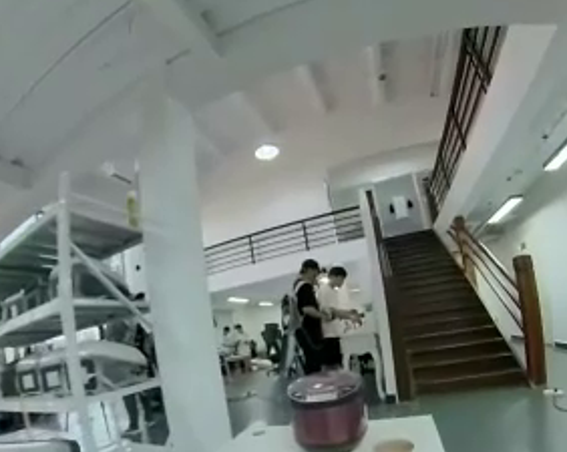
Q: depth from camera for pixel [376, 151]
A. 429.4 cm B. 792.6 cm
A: B
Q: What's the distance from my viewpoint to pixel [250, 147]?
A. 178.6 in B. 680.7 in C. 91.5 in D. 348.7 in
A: D
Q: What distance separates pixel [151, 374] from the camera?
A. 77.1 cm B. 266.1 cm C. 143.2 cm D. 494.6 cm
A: C
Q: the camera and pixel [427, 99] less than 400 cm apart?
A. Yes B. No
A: B
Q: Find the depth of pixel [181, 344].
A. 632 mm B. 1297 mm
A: B
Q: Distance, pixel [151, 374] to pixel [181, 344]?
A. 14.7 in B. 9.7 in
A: A
